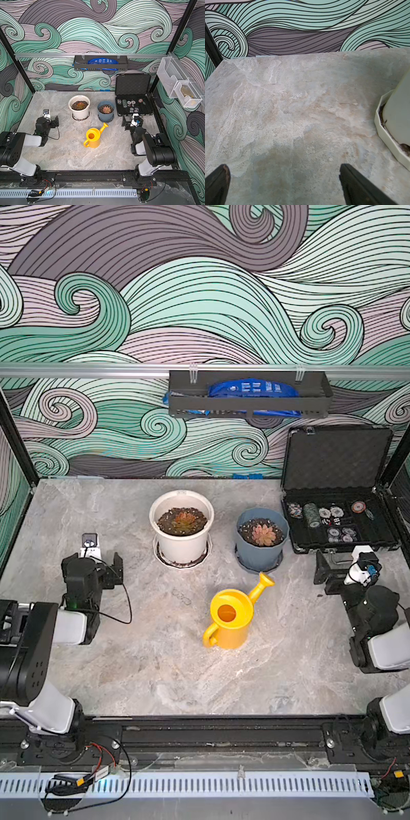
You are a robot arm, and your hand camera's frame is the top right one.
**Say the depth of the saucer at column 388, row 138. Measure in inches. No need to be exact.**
Roughly 7 inches

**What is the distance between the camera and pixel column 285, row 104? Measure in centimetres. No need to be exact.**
Roughly 24 centimetres

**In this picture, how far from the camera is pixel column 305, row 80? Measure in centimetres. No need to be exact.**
Roughly 30 centimetres

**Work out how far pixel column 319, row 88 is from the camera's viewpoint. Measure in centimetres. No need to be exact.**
Roughly 28 centimetres

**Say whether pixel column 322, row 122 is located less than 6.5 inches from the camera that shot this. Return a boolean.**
False

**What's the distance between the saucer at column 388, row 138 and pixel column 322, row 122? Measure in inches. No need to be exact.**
Roughly 4 inches

